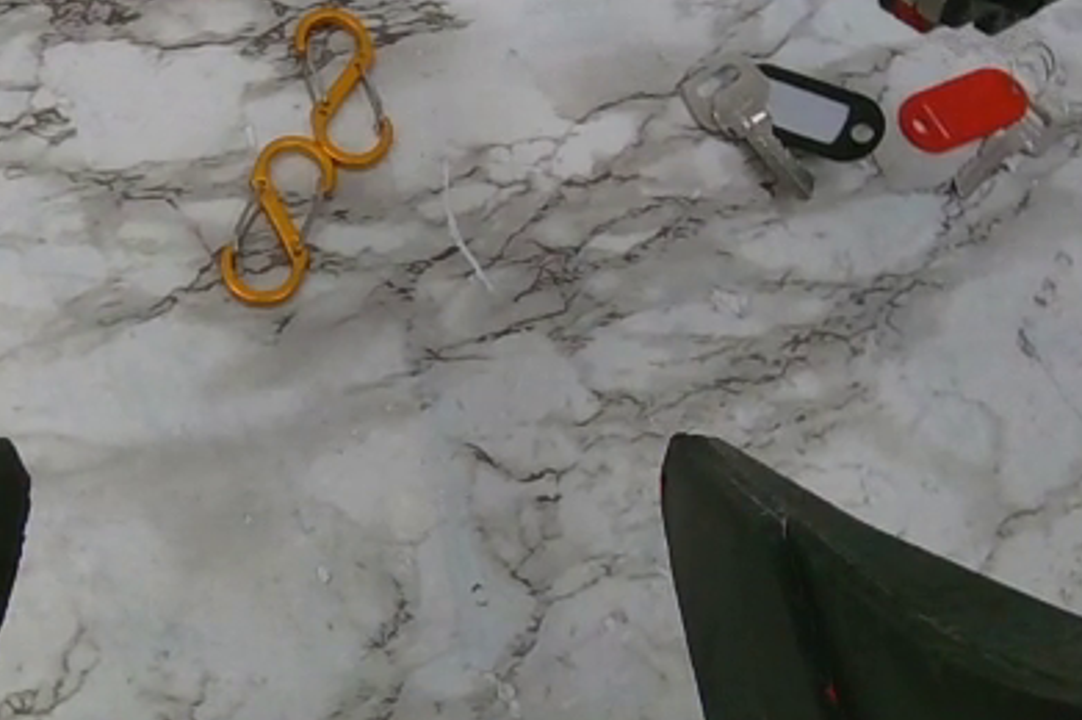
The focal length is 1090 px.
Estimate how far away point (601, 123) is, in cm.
33.2
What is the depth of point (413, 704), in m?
0.267
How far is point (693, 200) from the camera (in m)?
0.329
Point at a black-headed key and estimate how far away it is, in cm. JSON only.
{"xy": [798, 109], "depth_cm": 33.3}
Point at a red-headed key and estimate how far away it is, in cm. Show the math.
Location: (958, 106)
Edge pixels: (951, 81), (975, 143)
Apparent size = √((975 - 951)² + (143 - 81)²) = 66 px
Physical size ≈ 2.2 cm
Distance = focal length × physical size / apparent size = 1090 × 2.2 / 66 = 36.3 cm
